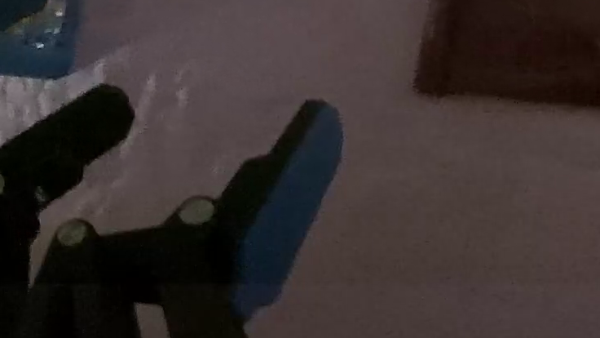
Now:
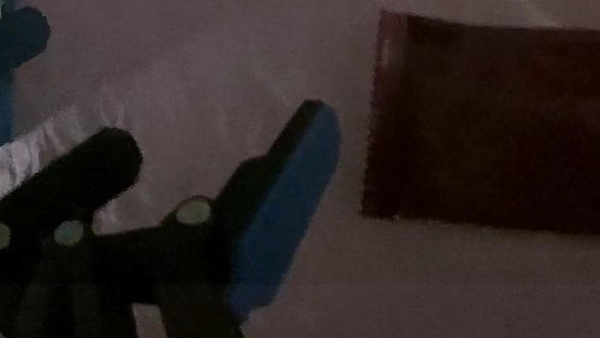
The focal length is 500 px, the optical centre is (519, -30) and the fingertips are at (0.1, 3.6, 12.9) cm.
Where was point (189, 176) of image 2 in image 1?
[245, 106]
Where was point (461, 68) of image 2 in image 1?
out of view
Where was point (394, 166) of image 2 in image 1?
[439, 54]
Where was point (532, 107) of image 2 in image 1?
[538, 13]
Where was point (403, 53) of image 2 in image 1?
out of view
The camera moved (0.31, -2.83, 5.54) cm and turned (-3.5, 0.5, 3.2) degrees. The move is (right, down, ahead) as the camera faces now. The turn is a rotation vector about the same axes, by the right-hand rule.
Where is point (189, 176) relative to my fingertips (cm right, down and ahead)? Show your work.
Match in image 1: (245, 106)
Lens distortion: too large to triangulate
Estimated depth: about 12.4 cm
Right of the camera: about -10.5 cm
Down from the camera: about 6.6 cm
Offset = (right, down, depth) - fingertips = (-10.5, 6.6, 12.4) - (0.1, 3.6, 12.9) = (-10.6, 3.0, -0.5) cm
Is that point where the fingertips would close? no
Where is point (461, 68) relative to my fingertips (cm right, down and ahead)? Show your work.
Match in image 1: out of view, so can't triangulate
Estimated depth: about 11.9 cm
Right of the camera = (x - centre x) * depth / focal length = (461 - 519) * 11.9 / 500 = -1.4 cm
Down from the camera = (y - centre y) * depth / focal length = (68 - (-30)) * 11.9 / 500 = 2.3 cm
Offset = (right, down, depth) - fingertips = (-1.4, 2.3, 11.9) - (0.1, 3.6, 12.9) = (-1.5, -1.3, -1.0) cm
Is that point where the fingertips would close? maybe
